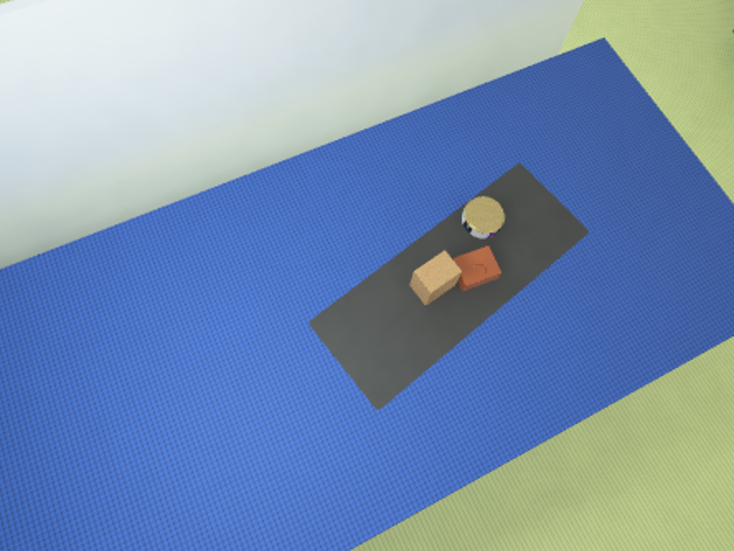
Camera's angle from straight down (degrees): 20
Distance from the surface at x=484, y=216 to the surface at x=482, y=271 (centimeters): 11.6
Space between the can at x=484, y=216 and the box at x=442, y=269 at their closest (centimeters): 9.6
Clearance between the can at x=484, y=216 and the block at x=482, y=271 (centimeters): 2.8
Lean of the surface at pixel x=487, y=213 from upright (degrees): 90
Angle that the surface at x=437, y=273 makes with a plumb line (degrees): 89
